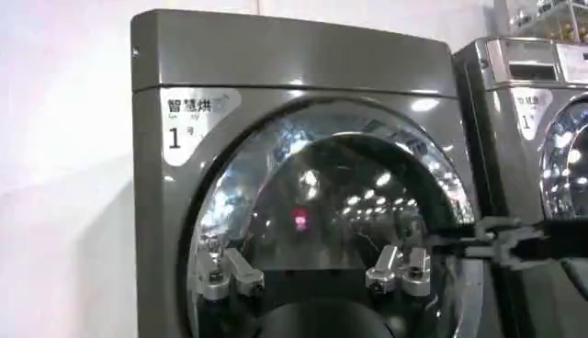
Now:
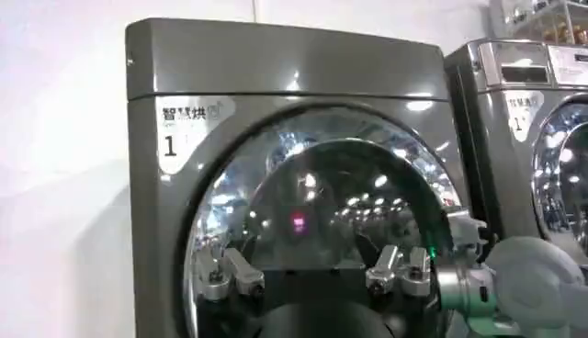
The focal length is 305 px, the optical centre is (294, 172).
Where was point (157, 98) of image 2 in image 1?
[162, 90]
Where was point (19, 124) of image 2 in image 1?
[23, 120]
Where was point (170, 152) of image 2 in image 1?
[175, 145]
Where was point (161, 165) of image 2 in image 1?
[165, 157]
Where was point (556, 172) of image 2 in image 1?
[564, 172]
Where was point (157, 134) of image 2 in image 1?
[162, 126]
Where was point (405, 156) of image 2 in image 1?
[412, 152]
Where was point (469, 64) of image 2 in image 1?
[477, 62]
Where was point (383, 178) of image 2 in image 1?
[387, 176]
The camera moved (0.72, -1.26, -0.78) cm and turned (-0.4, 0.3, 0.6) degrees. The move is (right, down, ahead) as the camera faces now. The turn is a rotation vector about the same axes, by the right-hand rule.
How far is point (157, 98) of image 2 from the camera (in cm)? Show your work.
In image 1: (162, 90)
Lens distortion: small
With the camera's turn undone = (162, 90) rotated by (0.4, -0.3, -0.6) degrees = (159, 89)
Parallax in y = 89 − 98 = -9 px, too small to triangulate
Estimated depth ≈ 47.3 cm
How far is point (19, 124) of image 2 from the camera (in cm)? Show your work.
In image 1: (23, 120)
Lens distortion: small
With the camera's turn undone = (23, 120) rotated by (0.4, -0.3, -0.6) degrees = (19, 120)
Parallax in y = 120 − 124 = -4 px, too small to triangulate
Estimated depth ≈ 108.1 cm
